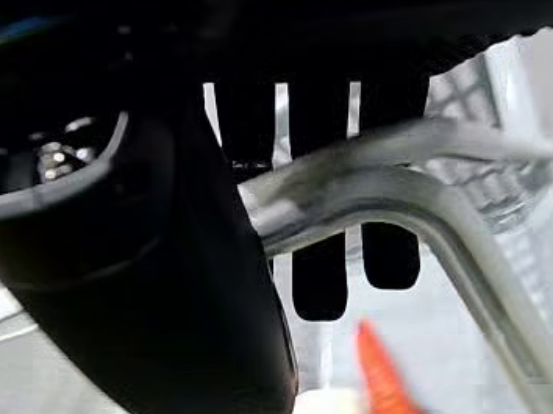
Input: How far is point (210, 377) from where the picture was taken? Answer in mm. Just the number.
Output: 71
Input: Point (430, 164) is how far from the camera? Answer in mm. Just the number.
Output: 99
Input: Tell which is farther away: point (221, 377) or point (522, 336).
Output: point (522, 336)
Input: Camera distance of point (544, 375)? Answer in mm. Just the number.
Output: 124
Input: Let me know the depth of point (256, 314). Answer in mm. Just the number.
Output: 71
